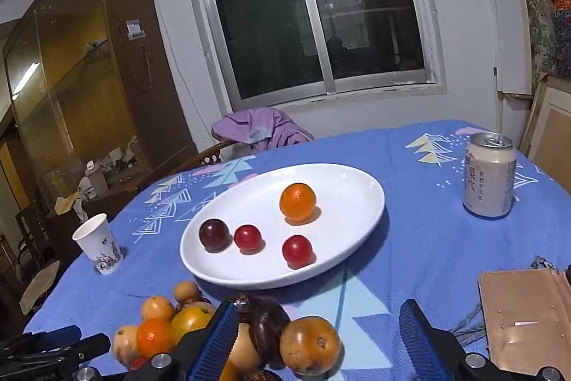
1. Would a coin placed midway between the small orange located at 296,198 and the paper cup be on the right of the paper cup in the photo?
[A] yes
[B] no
A
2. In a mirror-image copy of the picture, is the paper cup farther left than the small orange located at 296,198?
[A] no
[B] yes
A
